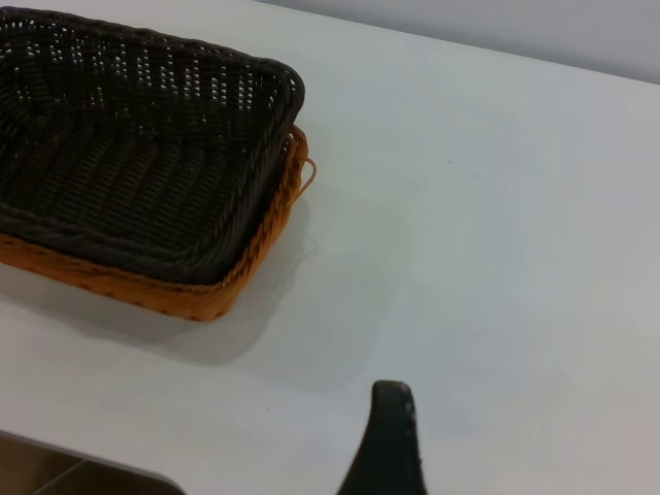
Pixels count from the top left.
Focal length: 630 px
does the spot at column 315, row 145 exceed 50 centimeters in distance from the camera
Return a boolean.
true
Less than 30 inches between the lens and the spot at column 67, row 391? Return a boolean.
true
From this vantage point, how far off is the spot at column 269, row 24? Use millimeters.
769 millimeters, roughly.
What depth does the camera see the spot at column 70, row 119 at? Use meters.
Approximately 0.638 meters.
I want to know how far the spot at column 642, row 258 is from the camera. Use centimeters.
The depth is 59.0 centimeters.
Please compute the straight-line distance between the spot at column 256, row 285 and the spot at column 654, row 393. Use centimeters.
roughly 34.0 centimeters
